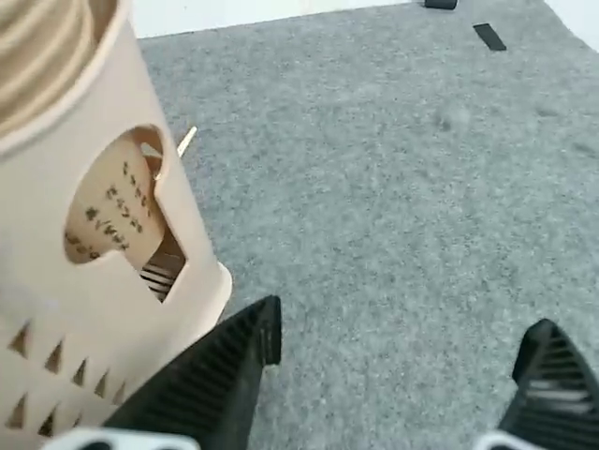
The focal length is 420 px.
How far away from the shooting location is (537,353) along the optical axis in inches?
3.79

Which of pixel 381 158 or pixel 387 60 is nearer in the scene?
pixel 381 158

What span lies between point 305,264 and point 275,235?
0.094ft

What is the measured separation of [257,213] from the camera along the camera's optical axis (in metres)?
0.278

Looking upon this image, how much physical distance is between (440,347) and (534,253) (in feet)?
0.314

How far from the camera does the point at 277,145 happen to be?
0.321m

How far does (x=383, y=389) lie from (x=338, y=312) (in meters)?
0.046

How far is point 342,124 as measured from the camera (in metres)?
0.341

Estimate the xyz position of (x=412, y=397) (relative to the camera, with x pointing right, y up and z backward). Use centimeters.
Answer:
(5.1, -8.5, -21.1)

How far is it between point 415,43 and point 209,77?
0.206 meters

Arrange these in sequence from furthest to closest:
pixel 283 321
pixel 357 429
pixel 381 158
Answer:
pixel 381 158
pixel 283 321
pixel 357 429

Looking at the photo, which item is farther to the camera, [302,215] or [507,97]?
[507,97]

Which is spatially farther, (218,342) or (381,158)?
(381,158)

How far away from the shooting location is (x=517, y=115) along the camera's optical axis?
356 mm

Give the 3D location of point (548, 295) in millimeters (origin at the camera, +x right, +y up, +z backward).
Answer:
(141, -41, -249)

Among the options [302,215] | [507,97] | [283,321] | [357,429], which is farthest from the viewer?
[507,97]

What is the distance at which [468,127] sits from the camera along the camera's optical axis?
1.131 ft

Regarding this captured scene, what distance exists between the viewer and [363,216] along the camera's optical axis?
28.0cm

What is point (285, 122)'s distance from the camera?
339 millimetres

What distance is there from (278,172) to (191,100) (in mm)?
112

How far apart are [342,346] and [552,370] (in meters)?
0.142

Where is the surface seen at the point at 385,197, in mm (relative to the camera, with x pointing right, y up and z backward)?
(52, 20, -292)

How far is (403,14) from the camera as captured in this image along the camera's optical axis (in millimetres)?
459
